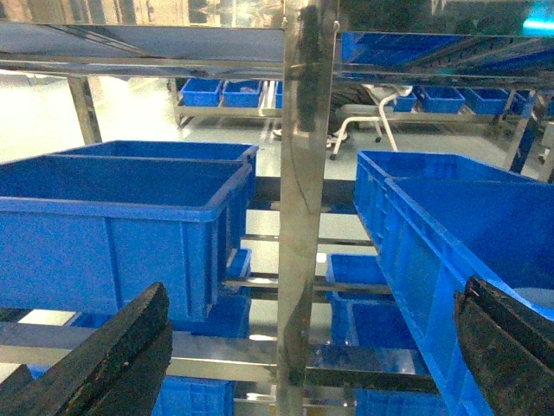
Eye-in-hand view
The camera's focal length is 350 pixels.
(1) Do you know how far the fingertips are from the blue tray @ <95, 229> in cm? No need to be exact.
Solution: around 42 centimeters
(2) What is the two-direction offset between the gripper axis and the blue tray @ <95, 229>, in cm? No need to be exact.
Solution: 25 centimeters to the left / 17 centimeters down
